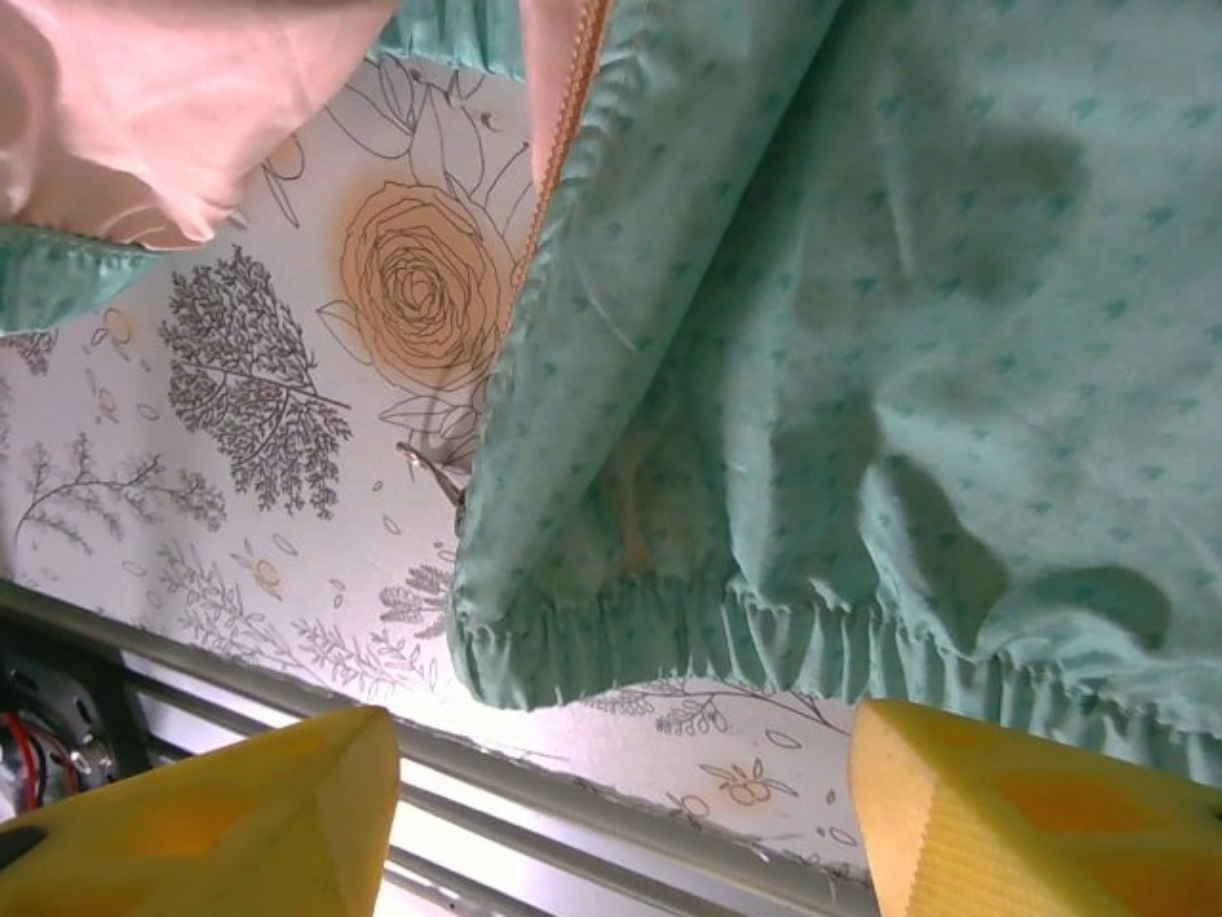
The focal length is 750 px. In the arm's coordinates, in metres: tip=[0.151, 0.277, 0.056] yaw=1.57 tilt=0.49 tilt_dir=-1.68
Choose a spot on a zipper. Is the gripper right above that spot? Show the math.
Zipper: at (579, 67)
Spot straight below the gripper: (730, 592)
Gap right in the picture: about -0.021 m
Gap up in the picture: about 0.079 m
Picture right, in the arm's axes = (cos(yaw), sin(yaw)) = (cos(1.57), sin(1.57)) = (0.001, 1.000)
Picture up, in the arm's axes = (-sin(yaw), cos(yaw)) = (-1.000, 0.001)
Move = gap right * picture right + gap up * picture up = -0.021 * (0.001, 1.000) + 0.079 * (-1.000, 0.001) = (-0.079, -0.021) m
Goal = tip + move = (0.151, 0.277) + (-0.079, -0.021) = (0.072, 0.256) m
Length of the move = sqrt((-0.079)^2 + (-0.021)^2) = 0.082 m
Lined up (within 0.02 m)? 0.082 >= 0.02, so no
